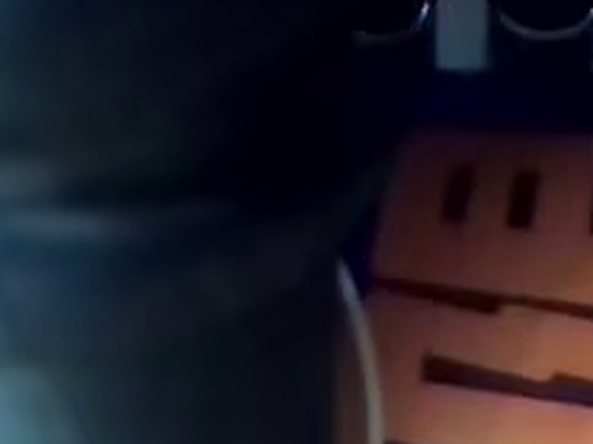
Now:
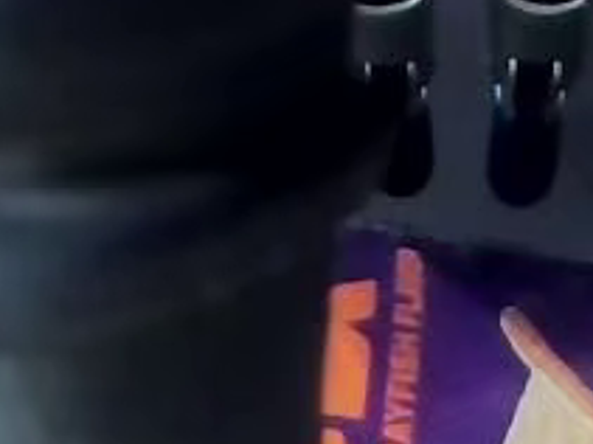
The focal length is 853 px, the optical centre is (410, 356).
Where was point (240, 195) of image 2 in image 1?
on the gripper
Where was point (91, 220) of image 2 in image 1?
on the gripper
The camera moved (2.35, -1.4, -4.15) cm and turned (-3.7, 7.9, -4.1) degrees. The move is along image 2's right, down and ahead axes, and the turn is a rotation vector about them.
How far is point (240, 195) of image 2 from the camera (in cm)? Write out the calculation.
Match in image 1: it moves with the camera, so can't triangulate
Depth by eye ≈ 5.3 cm
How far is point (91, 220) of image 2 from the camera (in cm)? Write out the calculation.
Match in image 1: it moves with the camera, so can't triangulate
Depth by eye ≈ 5.0 cm
